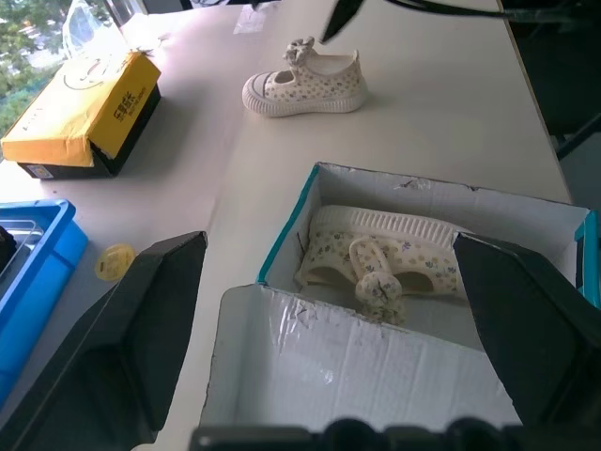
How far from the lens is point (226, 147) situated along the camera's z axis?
19.11 inches

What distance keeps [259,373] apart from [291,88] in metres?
0.347

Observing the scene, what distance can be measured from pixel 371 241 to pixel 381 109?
244 millimetres

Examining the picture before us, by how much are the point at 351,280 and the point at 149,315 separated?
0.778 ft

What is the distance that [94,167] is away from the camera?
0.480 metres

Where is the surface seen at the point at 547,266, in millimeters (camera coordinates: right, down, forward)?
(50, 8, 75)

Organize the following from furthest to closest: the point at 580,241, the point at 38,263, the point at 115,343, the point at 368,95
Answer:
the point at 368,95 > the point at 38,263 > the point at 580,241 > the point at 115,343

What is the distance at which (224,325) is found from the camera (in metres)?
0.244

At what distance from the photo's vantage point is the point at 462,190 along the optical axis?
271mm

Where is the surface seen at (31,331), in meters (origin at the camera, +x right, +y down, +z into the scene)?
(-0.268, 0.102, 0.368)

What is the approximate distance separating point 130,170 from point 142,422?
491mm

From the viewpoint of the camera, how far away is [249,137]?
19.19 inches

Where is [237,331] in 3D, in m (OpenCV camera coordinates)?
(-0.042, 0.068, 0.248)

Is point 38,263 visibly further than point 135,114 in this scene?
No

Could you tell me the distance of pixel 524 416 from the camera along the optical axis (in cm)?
7.2

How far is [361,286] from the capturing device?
277 mm

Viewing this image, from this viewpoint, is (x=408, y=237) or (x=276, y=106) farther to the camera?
(x=276, y=106)

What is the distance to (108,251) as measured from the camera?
0.429 meters

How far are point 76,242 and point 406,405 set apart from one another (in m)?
0.389

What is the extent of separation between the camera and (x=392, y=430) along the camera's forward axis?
55mm

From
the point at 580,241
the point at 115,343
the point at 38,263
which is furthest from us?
the point at 38,263

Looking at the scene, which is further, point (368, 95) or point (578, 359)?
point (368, 95)

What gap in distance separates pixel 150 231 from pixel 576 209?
403mm
